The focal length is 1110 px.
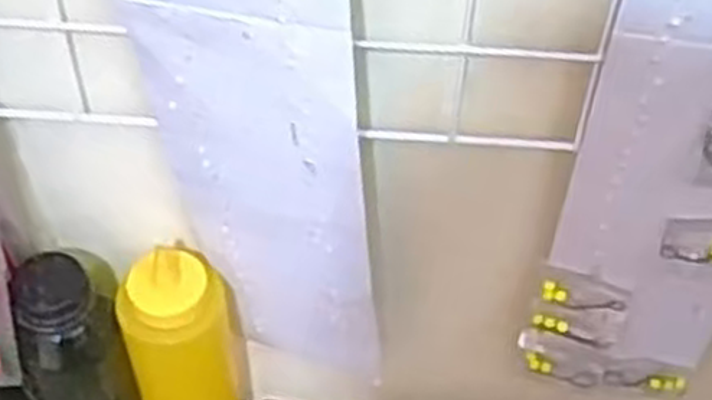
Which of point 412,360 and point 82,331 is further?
point 412,360

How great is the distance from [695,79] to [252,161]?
0.201 metres

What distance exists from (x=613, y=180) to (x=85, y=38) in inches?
9.89

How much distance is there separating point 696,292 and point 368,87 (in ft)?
0.674

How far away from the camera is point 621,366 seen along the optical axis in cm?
63.7

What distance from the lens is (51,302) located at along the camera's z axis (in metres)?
0.584

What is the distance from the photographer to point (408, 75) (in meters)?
0.502

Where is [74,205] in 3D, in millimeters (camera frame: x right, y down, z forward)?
(-157, 3, 619)

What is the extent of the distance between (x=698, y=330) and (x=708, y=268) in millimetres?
62

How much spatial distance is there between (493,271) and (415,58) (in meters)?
0.177

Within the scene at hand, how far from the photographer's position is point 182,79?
49.1cm

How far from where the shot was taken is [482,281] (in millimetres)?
638

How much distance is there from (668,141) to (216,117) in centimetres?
20.0

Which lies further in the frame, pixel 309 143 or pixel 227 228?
pixel 227 228

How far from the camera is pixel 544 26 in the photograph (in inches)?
18.63

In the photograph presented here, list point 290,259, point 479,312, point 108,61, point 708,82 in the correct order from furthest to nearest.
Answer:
point 479,312 → point 290,259 → point 108,61 → point 708,82

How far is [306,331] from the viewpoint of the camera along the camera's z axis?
24.79 inches

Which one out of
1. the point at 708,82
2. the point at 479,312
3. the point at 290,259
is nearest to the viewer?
the point at 708,82

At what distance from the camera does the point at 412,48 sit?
0.489 meters

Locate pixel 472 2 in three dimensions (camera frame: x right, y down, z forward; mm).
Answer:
(48, -82, 467)

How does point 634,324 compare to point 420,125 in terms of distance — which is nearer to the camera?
point 420,125

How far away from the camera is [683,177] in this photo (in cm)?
50.0

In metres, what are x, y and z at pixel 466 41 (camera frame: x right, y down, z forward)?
(0.047, -0.068, 0.481)
